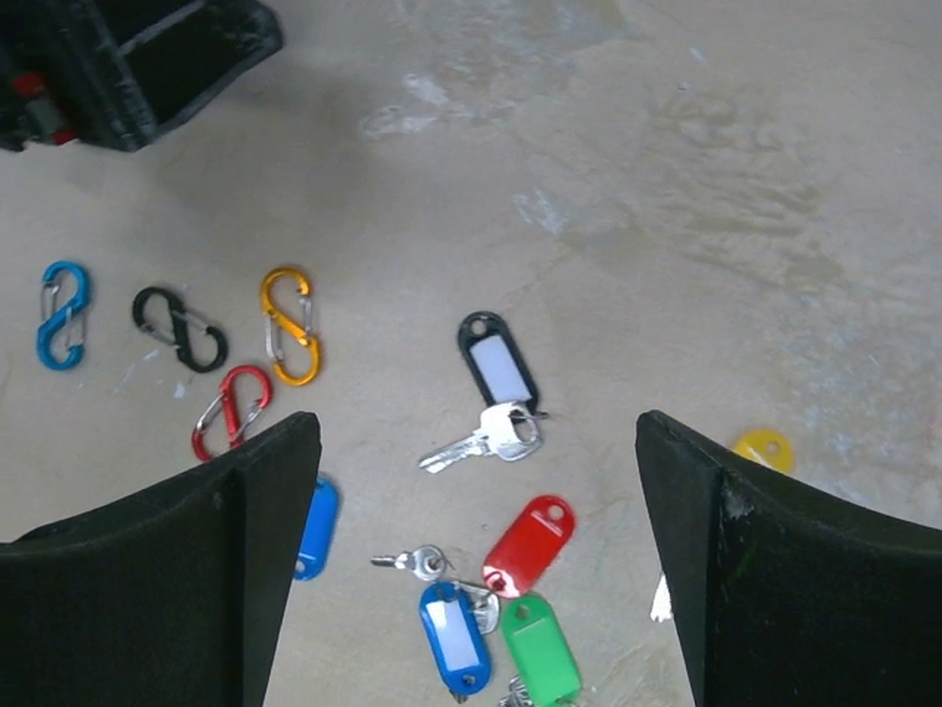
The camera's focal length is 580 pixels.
[request] To push the blue-tagged key at <321, 516> off the nearer of the photo's left and right edges, which side of it do I poke, right or left?
(A) right
(B) left
[reply] (A) right
[request] Scanning the picture left to right like English text, which would you reach first, the yellow tag at <767, 448> or the blue-tagged key at <321, 516>?
(A) the blue-tagged key
(B) the yellow tag
[reply] (A) the blue-tagged key
[request] Of the two sideways gaps around the yellow tag at <767, 448>, is the gap to the left border the smaller one?
(A) yes
(B) no
[reply] (B) no
